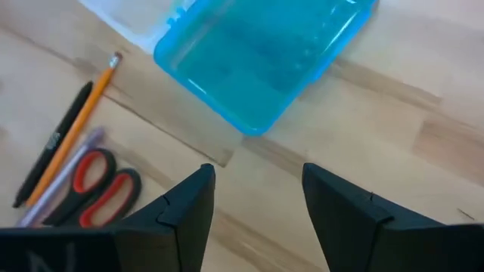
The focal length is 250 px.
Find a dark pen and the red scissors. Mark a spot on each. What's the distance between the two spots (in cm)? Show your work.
Dark pen: at (56, 139), depth ≈ 25.5 cm
Red scissors: at (86, 199), depth ≈ 22.9 cm
Difference in the image plane ≈ 7.5 cm
Depth difference = 25.5 − 22.9 = 2.6 cm
Distance = √(difference in the image plane² + depth difference²) = √(7.5² + 2.6²) = 7.9 cm
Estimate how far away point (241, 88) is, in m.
0.237
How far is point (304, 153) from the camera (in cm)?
21.5
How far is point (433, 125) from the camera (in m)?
0.204
